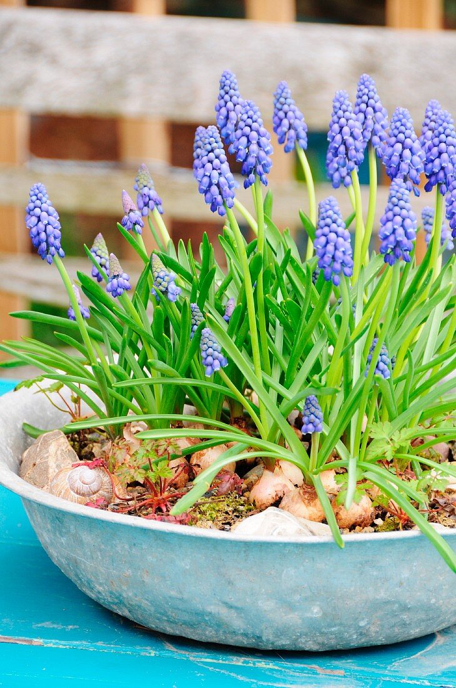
longer object the snail shell at [82, 484] vs the green stem at [250, 307]	the green stem
the grape hyacinth flower at [343, 142] real width	1.7 centimetres
max dimension of the grape hyacinth flower at [343, 142]	4.5 centimetres
the stone at [278, 525] z-depth	57.5 centimetres
the grape hyacinth flower at [343, 142] z-depth	61.1 centimetres
camera-to-green stem at [250, 307] distance	60.6 centimetres
